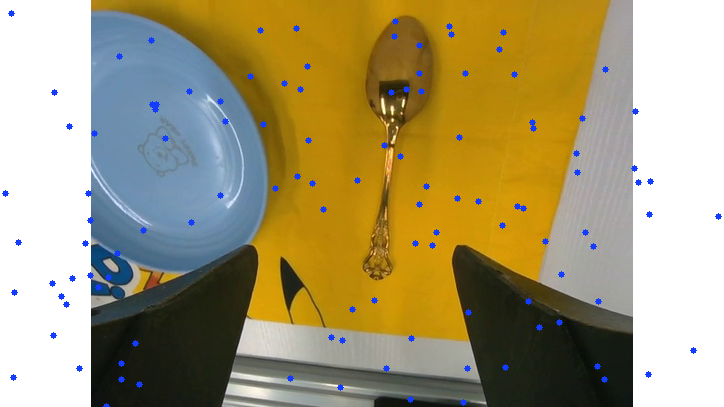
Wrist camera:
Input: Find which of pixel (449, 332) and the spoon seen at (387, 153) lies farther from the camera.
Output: pixel (449, 332)
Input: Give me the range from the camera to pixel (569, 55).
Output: 205 millimeters
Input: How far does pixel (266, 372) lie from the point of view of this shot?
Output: 369 millimeters
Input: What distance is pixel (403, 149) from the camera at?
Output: 243 millimeters
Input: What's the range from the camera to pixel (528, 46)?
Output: 206 millimeters
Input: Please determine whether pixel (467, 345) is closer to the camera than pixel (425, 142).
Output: no
